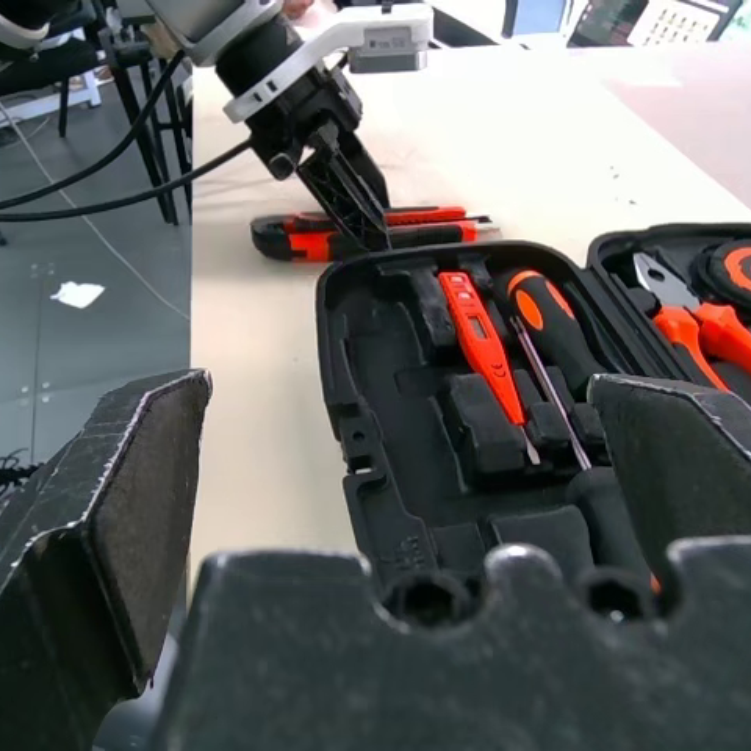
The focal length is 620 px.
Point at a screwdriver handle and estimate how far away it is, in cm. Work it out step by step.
Location: (535, 301)
Endpoints: (535, 343), (574, 316)
Size in the image = sqrt((574 - 535)^2 + (343 - 316)^2) = 47 px
Real size: about 2.3 cm
Depth = focal length * real size / size in the image = 620 * 2.3 / 47 = 30.3 cm
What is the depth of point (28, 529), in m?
0.06
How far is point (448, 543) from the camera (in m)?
0.22
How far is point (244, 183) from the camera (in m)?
0.44
